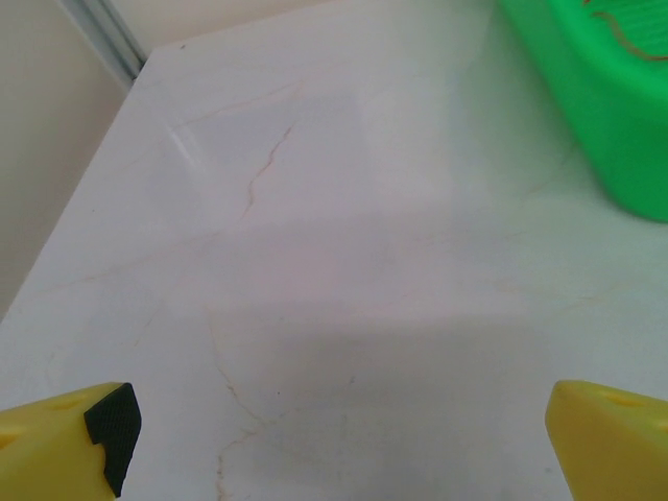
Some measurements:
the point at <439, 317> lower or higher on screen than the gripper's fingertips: higher
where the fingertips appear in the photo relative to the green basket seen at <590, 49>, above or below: below
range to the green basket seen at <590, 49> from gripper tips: 15.6 centimetres
